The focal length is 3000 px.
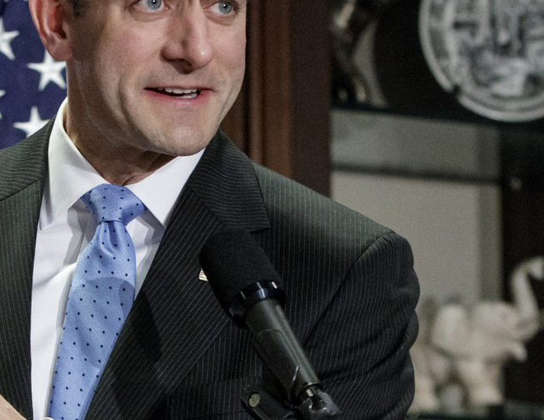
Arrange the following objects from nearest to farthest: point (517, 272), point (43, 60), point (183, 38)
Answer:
point (183, 38), point (43, 60), point (517, 272)

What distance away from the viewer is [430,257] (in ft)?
20.3

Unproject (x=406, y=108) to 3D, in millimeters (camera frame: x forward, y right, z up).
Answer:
(6097, 272, 205)

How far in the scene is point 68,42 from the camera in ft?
12.2

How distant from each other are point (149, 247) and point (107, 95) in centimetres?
18

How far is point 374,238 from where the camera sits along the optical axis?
348 centimetres

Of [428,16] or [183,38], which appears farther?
[428,16]

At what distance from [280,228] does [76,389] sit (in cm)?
40

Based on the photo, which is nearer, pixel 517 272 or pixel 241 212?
pixel 241 212

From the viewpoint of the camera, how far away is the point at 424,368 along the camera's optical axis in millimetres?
6023

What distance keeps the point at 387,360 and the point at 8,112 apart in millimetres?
2013

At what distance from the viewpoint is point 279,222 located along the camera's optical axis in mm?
3515

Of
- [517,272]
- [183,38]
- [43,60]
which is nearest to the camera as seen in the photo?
[183,38]

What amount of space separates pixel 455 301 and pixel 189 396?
2990 mm

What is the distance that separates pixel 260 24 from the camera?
5.64 m

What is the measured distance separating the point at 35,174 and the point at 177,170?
0.59 feet

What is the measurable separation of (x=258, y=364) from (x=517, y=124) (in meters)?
3.13

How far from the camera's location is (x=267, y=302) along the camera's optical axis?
7.85 feet

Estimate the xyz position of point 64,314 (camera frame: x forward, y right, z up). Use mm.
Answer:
(3334, -230, -116)

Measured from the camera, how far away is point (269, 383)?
236 cm

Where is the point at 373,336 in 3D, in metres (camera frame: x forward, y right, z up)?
(3.34, 0.11, -0.14)

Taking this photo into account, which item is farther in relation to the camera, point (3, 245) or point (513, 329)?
point (513, 329)

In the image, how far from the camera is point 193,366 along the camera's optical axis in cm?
318
